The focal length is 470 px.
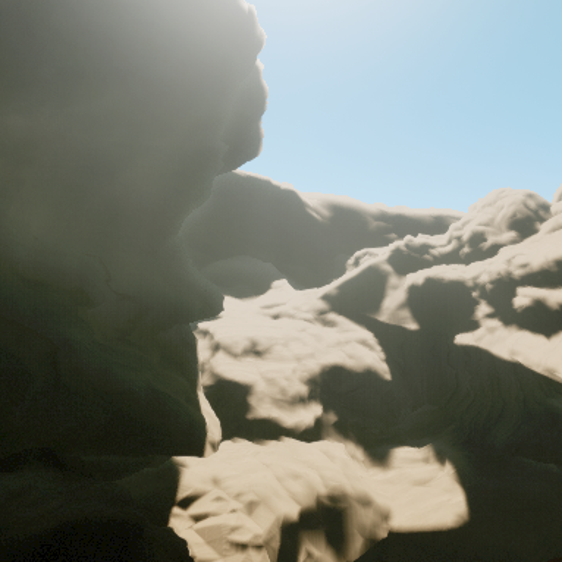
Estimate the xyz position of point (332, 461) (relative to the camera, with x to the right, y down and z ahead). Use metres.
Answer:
(3.01, 10.14, 26.39)

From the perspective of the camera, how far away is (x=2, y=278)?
16.3m

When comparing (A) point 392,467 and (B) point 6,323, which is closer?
(B) point 6,323

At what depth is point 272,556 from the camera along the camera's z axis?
1989cm

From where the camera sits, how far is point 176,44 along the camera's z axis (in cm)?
2170

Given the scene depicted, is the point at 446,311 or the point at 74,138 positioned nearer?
the point at 74,138

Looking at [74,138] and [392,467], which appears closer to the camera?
[74,138]

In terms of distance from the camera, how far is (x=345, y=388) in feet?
111

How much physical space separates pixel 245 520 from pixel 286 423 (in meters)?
8.06

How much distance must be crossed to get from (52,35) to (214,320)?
2266 cm

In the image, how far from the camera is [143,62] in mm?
20602

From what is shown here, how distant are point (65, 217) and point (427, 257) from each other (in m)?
34.2

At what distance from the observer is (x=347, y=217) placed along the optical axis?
71.0 m

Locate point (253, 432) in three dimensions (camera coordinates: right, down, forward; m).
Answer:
(-1.44, 8.84, 28.18)

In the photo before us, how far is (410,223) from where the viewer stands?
76275 mm

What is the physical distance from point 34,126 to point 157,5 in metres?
8.31

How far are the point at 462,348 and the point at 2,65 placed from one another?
2990cm

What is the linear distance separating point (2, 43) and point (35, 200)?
5382mm

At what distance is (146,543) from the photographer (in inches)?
457

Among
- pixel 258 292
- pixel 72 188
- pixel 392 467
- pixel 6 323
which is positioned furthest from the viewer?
pixel 258 292

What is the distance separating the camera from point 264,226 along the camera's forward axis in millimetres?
64054

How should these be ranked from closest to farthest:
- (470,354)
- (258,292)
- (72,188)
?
(72,188)
(470,354)
(258,292)

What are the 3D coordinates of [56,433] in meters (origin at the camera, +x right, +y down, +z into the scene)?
(-6.38, 4.44, 14.92)
